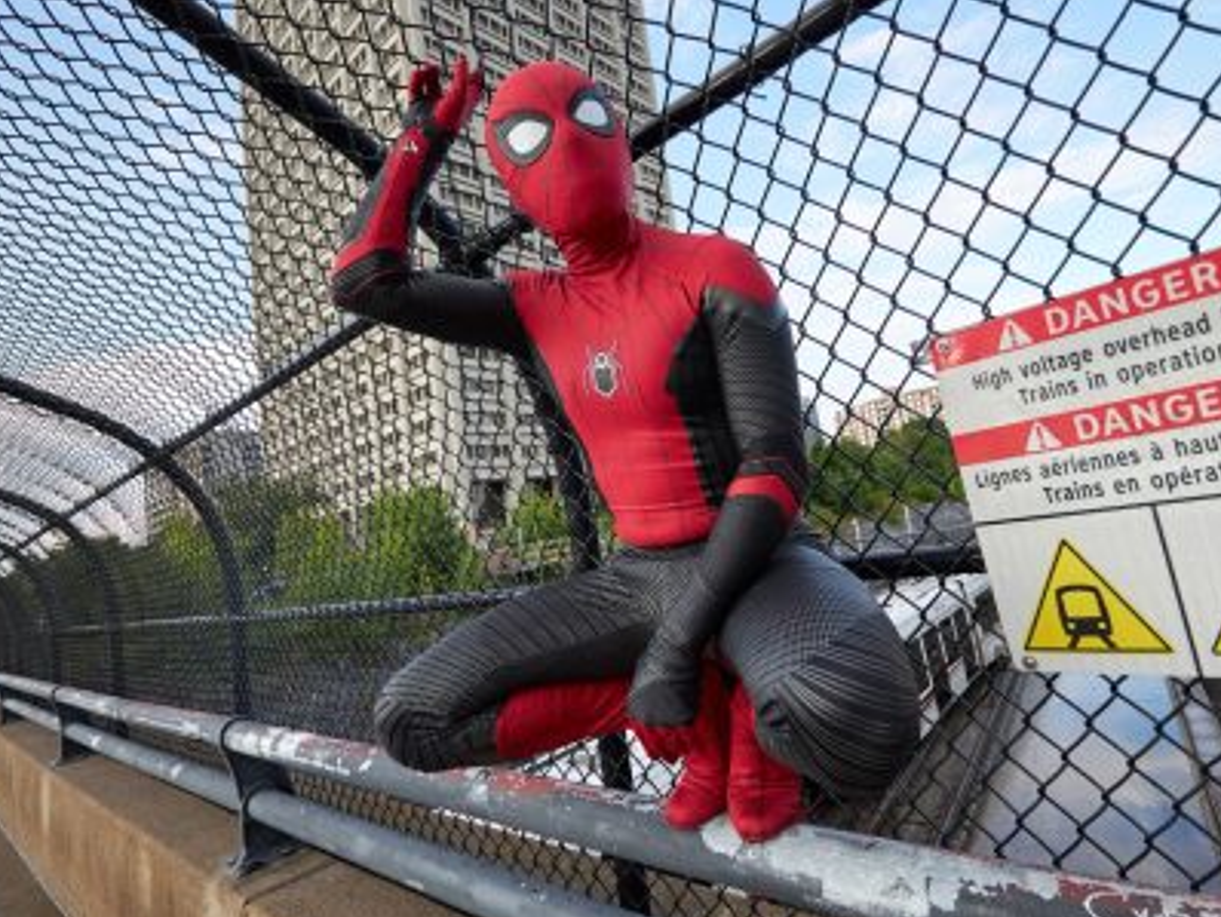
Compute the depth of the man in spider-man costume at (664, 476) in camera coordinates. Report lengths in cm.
It's roughly 134.5 cm from the lens.
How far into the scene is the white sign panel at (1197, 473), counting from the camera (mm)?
Its depth is about 1172 mm.
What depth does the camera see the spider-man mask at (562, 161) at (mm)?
Maybe 1308 mm.
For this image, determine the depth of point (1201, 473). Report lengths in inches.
46.0 in from the camera.
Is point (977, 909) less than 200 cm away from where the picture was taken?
yes
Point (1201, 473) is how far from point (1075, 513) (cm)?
That's roughly 14.8 cm.
